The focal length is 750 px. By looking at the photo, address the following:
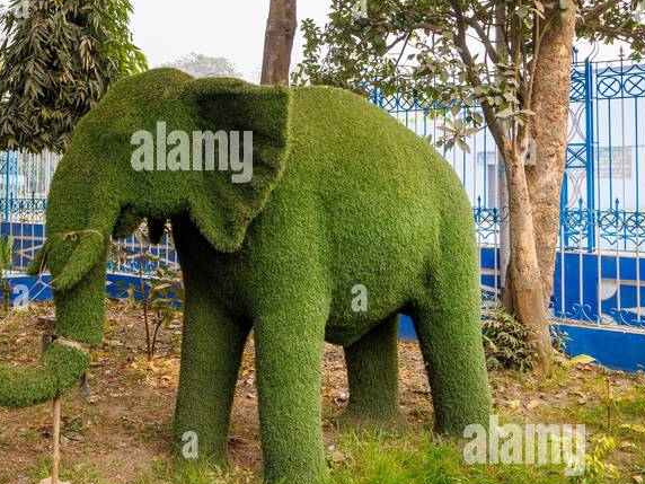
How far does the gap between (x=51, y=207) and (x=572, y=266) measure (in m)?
6.39

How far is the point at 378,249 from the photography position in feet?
13.6

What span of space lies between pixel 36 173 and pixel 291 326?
8.10m

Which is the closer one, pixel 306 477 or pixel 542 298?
pixel 306 477

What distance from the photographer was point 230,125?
3.76 m

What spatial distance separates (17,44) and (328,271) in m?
7.67

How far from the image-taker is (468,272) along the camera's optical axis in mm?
4738

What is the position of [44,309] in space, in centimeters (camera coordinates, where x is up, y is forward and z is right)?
(-81, 854, -332)

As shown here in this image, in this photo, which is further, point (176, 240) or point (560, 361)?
point (560, 361)

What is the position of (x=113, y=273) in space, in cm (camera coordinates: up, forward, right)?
(-41, 924, -267)

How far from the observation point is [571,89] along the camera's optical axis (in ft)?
26.2

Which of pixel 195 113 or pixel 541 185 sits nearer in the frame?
pixel 195 113

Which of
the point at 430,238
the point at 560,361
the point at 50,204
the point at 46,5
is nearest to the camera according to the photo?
the point at 50,204

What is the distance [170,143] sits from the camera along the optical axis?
366 cm

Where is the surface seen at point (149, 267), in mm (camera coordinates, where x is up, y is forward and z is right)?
(-347, 9763, -2326)

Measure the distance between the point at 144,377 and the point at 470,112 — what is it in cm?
416

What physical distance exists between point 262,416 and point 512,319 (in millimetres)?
3865

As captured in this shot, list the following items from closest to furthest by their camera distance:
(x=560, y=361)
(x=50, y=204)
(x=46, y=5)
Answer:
(x=50, y=204), (x=560, y=361), (x=46, y=5)

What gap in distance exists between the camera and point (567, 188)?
820 centimetres

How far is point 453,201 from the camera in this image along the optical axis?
4726 millimetres

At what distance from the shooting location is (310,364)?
3.95 m

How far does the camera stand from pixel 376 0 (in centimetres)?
811

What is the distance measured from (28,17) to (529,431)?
844 centimetres
